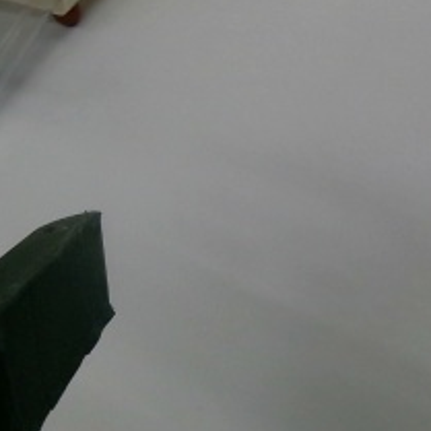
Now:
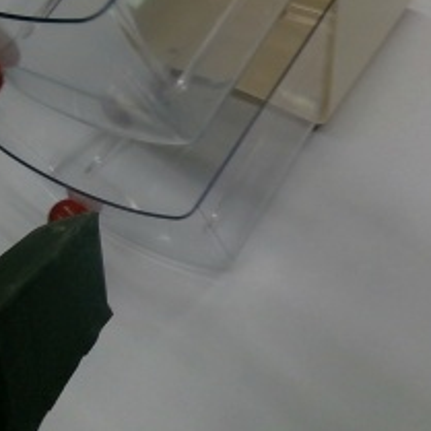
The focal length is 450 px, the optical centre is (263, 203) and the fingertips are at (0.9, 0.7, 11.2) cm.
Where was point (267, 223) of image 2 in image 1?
[14, 100]
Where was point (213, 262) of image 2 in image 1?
out of view
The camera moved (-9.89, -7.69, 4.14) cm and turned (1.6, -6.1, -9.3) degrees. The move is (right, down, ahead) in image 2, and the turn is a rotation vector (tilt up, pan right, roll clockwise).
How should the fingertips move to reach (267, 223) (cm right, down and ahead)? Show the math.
Match in image 1: (14, 100)
Lens distortion: small
Corrected for the turn = (14, 100) rotated by (-1.6, 6.1, 9.3) degrees = (92, 85)
Shift in x = 92 - 267 = -175 px
Pixels from centre = 92 - 263 = -171 px
Depth = (focal length × move right - pixels from centre × move ahead) / shift = (450 × (-9.89) - (-171) × 4.14) / (-175) = (-4450.5 - (-707.94)) / (-175) = -3742.56 / (-175) = 21.4 cm
Right of the camera = (x - centre x) × depth / focal length = (267 - 263) × 21.4 / 450 = 0.2 cm
Down from the camera = (y - centre y) × depth / focal length = (223 - 203) × 21.4 / 450 = 1.0 cm
From the fingertips = (right, down, depth) - fingertips = (0.2, 1.0, 21.4) - (0.9, 0.7, 11.2) = (-0.7, 0.3, 10.2) cm
Is that point where the fingertips would close? no
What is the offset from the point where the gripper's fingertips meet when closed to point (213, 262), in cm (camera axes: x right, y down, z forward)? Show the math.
Match in image 1: out of view, so can't triangulate
Depth by eye ≈ 20.3 cm
Right of the camera = (x - centre x) × depth / focal length = (213 - 263) × 20.3 / 450 = -2.3 cm
Down from the camera = (y - centre y) × depth / focal length = (262 - 203) × 20.3 / 450 = 2.7 cm
From the fingertips = (right, down, depth) - fingertips = (-2.3, 2.7, 20.3) - (0.9, 0.7, 11.2) = (-3.2, 2.0, 9.1) cm
Is that point where the fingertips would close? no
